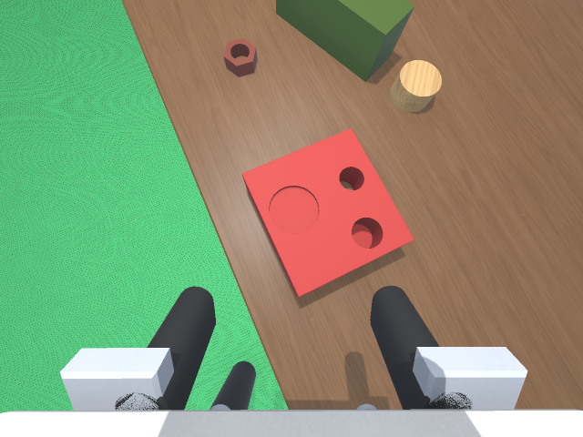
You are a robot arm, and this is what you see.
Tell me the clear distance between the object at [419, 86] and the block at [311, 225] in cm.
8.2 centimetres.

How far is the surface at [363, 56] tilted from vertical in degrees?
0 degrees.

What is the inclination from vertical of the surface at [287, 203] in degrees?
90 degrees.

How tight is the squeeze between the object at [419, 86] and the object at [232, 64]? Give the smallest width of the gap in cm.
15.6 centimetres.

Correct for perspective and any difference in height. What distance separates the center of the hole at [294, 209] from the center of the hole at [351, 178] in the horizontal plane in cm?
6.0 centimetres.

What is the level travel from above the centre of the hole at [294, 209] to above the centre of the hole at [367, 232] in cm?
6.7 centimetres.

